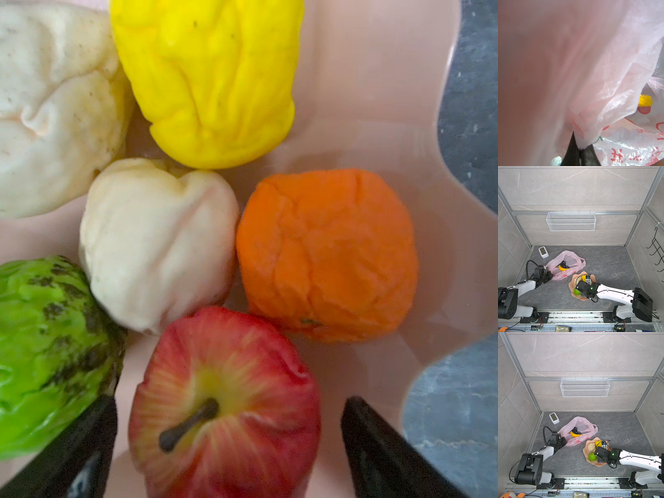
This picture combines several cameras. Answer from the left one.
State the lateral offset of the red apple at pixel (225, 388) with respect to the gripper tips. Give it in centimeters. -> left 0.1 centimetres
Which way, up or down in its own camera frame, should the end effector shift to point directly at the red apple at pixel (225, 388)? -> up
